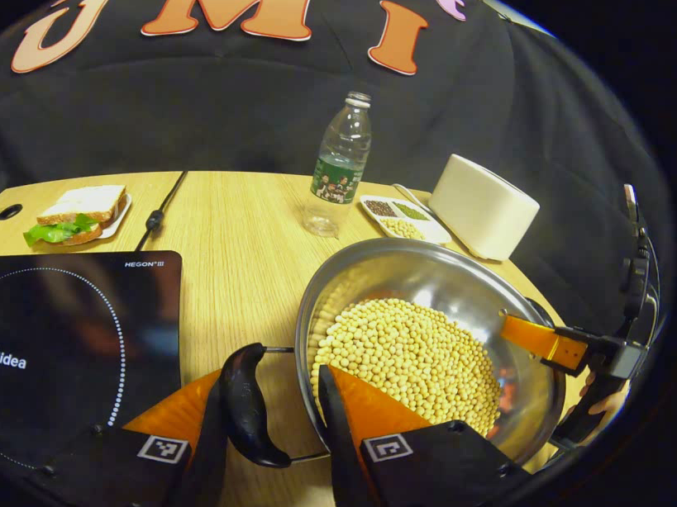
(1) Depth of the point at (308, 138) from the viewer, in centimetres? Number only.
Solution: 59.3
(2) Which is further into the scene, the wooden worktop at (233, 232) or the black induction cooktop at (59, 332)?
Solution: wooden worktop
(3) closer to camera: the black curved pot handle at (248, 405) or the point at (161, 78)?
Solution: black curved pot handle at (248, 405)
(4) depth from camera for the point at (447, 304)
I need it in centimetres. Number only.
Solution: 28.5
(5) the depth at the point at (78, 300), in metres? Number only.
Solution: 0.120
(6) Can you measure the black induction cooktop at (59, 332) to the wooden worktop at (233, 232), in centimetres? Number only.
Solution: 25.9
